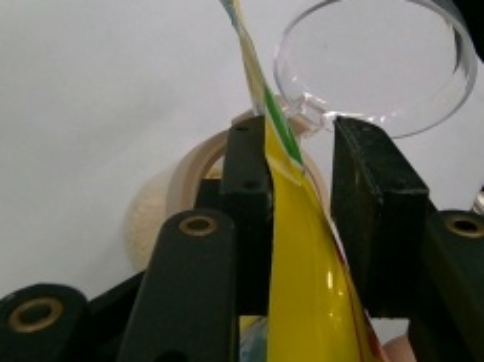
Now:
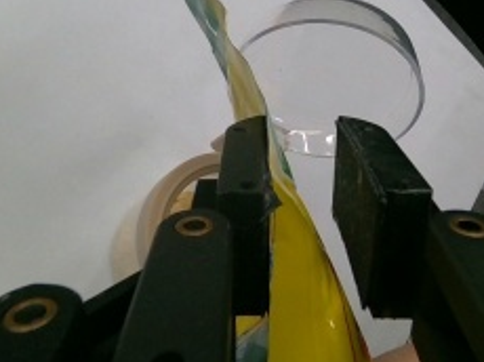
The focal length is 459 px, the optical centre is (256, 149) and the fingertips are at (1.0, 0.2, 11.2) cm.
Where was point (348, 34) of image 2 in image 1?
[406, 12]
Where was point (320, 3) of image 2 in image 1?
out of view
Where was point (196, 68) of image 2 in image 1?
[219, 41]
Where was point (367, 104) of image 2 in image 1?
[409, 87]
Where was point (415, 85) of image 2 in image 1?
[461, 71]
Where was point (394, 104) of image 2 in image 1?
[438, 88]
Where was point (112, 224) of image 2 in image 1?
[128, 195]
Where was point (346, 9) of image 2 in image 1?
out of view
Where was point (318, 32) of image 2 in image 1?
[371, 8]
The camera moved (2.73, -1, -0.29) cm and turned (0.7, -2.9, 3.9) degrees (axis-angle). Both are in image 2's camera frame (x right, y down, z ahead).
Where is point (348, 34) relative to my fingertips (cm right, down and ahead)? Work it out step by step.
In image 1: (406, 12)
Lens distortion: small
Without the rotation = (406, 12) rotated by (-0.7, 2.9, -3.9) degrees = (422, 5)
Disparity in x = 422 − 348 = 74 px
Pixels from centre = 422 − 256 = 166 px
Depth = (focal length × move right − pixels from centre × move ahead) / disparity = (459 × 2.73 − 166 × (-0.29)) / 74 = (1253.07 − (-48.14)) / 74 = 1301.21 / 74 = 17.6 cm
Right of the camera = (x − centre x) × depth / focal length = (348 − 256) × 17.6 / 459 = 3.5 cm
Down from the camera = (y − centre y) × depth / focal length = (34 − 149) × 17.6 / 459 = -4.4 cm
Offset = (right, down, depth) − fingertips = (3.5, -4.4, 17.6) − (1.0, 0.2, 11.2) = (2.5, -4.6, 6.4) cm
Would closing now pinch that exact spot? no
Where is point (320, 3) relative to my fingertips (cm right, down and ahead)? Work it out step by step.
In image 1: out of view, so can't triangulate
Estimated depth ≈ 16.7 cm
Right of the camera = (x − centre x) × depth / focal length = (320 − 256) × 16.7 / 459 = 2.3 cm
Down from the camera = (y − centre y) × depth / focal length = (3 − 149) × 16.7 / 459 = -5.3 cm
Offset = (right, down, depth) − fingertips = (2.3, -5.3, 16.7) − (1.0, 0.2, 11.2) = (1.3, -5.5, 5.5) cm
Would closing now pinch that exact spot? no
